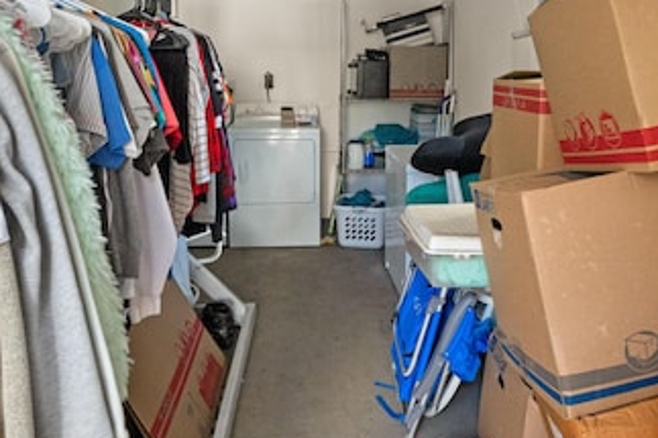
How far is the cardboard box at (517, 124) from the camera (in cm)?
187.8
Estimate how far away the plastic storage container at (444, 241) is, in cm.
174.8
